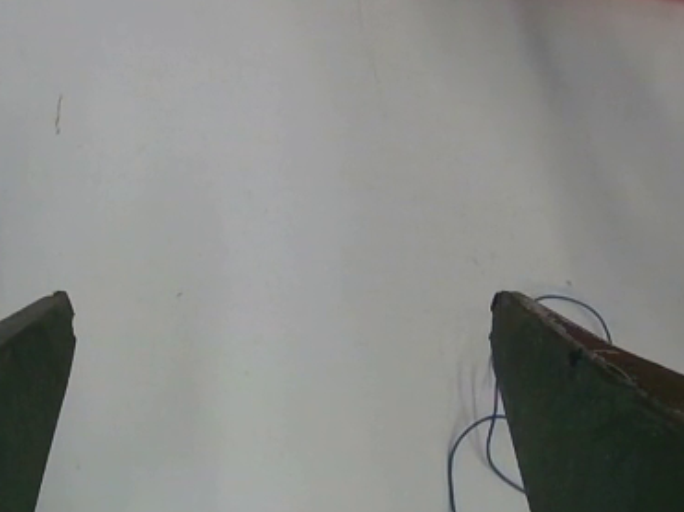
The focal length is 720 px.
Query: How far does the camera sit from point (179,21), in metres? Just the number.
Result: 0.441
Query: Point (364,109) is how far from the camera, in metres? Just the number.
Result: 0.471
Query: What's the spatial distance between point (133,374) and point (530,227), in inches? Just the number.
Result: 10.8
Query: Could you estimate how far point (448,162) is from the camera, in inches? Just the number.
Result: 19.0
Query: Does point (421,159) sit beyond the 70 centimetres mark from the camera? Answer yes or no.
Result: no
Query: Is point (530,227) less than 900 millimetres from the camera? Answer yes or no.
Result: yes
